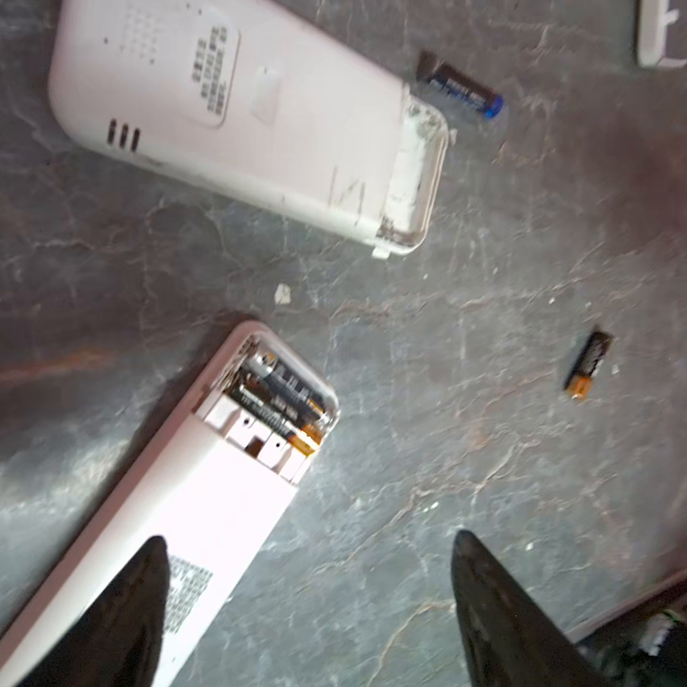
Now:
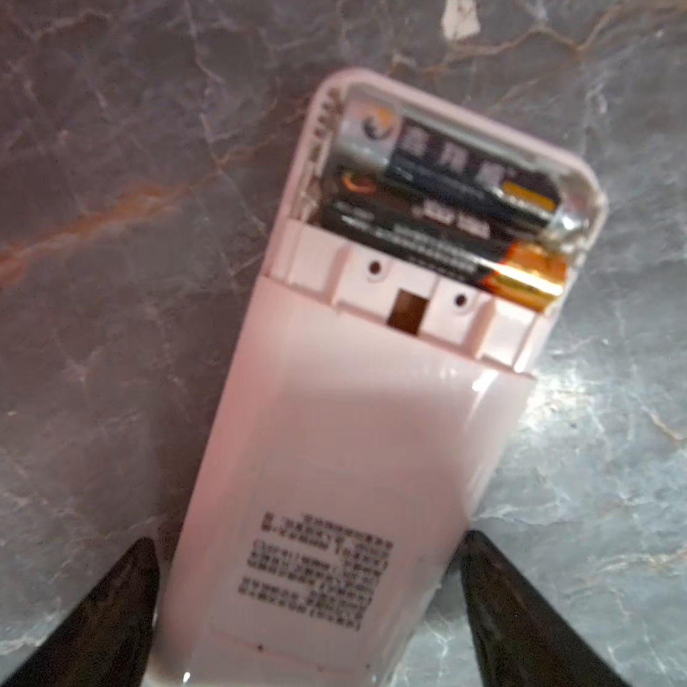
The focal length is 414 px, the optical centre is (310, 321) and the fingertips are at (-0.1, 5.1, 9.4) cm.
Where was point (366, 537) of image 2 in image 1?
[200, 570]
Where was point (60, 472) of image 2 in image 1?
out of view
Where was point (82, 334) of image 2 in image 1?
[10, 441]
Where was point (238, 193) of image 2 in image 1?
[153, 359]
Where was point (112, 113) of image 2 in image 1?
[79, 301]
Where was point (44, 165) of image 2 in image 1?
[14, 324]
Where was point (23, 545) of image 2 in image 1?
out of view
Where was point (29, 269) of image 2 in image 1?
out of view
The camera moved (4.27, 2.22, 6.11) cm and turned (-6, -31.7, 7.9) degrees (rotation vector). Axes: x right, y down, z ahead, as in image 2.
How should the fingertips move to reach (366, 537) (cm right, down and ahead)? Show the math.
Same point in image 1: (200, 570)
Lens distortion: small
With the camera's turn undone = (200, 570) rotated by (6, 31.7, -7.9) degrees = (467, 517)
Shift in x = 467 - 366 = 101 px
Pixels from centre = 467 - 310 = 157 px
Depth = (focal length × move right - pixels from centre × move ahead) / shift = (414 × 4.27 - 157 × 6.11) / 101 = (1767.78 - 959.27) / 101 = 808.51 / 101 = 8.0 cm
Right of the camera ≈ 1.1 cm
Down from the camera ≈ 3.9 cm
Offset = (right, down, depth) - fingertips = (1.1, 3.9, 8.0) - (-0.1, 5.1, 9.4) = (1.2, -1.2, -1.4) cm
Between the fingers? maybe
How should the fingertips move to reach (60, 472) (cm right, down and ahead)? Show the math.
Same point in image 1: out of view, so can't triangulate
Estimated depth ≈ 9.6 cm
Right of the camera ≈ -5.8 cm
Down from the camera ≈ 3.3 cm
Offset = (right, down, depth) - fingertips = (-5.8, 3.3, 9.6) - (-0.1, 5.1, 9.4) = (-5.7, -1.8, 0.2) cm
Between the fingers? no
